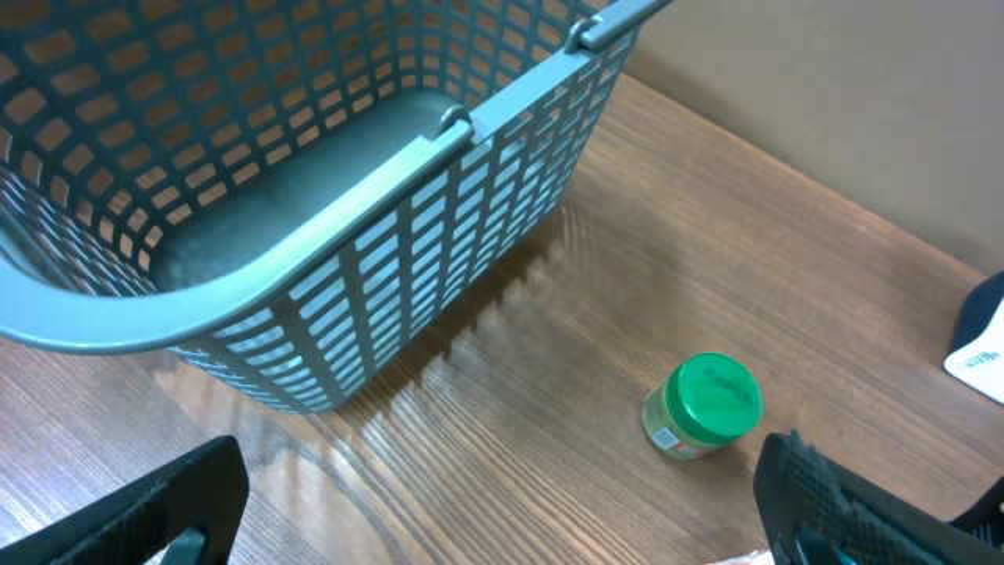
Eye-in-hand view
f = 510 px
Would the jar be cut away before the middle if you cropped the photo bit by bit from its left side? no
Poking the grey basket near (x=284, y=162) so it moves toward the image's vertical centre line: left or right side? left
